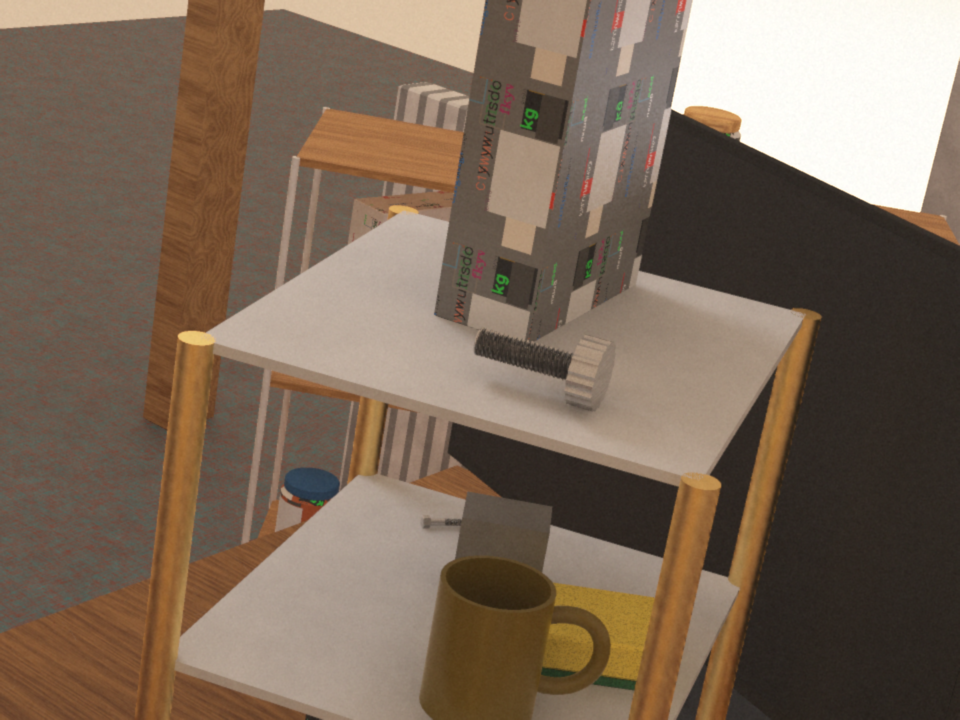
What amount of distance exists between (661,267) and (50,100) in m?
4.47

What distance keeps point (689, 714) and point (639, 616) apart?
363 mm

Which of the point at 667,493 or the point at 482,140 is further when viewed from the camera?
the point at 667,493

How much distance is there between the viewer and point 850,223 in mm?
1293

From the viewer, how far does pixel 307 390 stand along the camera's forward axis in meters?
2.41

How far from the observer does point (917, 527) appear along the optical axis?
125.9 centimetres

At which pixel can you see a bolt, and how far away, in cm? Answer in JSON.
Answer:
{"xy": [438, 522], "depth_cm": 130.4}

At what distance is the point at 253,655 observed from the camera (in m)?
1.11

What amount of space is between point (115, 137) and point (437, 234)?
4.29 meters

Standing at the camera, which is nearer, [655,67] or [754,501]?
[655,67]

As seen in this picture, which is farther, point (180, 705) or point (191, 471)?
point (180, 705)

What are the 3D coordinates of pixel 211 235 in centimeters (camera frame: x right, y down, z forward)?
(-49.0, -22.7, 354.0)

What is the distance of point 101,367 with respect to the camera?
3.87 m

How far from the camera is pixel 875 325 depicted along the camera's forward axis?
50.37 inches

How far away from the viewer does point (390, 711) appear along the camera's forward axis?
42.56 inches

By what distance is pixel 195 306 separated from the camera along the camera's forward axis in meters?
3.57

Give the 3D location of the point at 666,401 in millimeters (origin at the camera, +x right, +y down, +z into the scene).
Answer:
(101, 23, 1053)

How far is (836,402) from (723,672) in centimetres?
19.9
